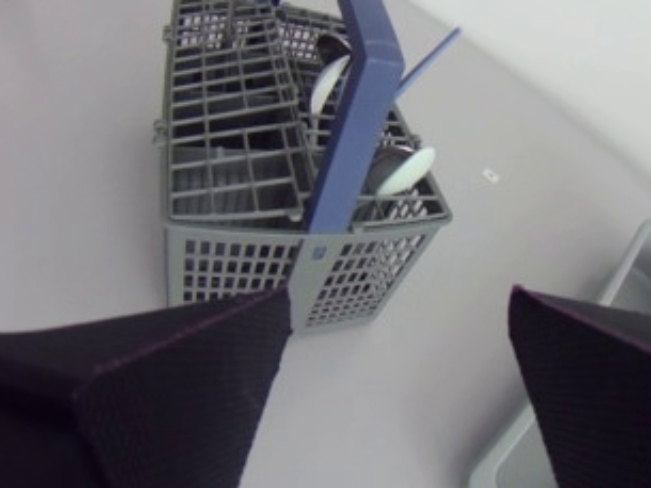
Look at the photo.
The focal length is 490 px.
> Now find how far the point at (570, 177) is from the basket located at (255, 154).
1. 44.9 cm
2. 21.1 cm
1
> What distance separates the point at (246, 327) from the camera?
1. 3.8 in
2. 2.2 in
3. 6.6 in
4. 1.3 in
1
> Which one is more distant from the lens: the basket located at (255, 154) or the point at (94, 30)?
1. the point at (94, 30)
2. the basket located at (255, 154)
1
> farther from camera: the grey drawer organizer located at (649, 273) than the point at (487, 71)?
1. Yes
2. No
2
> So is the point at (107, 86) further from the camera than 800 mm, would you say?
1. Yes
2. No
2
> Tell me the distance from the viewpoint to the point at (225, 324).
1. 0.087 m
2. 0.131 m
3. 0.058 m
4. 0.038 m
1
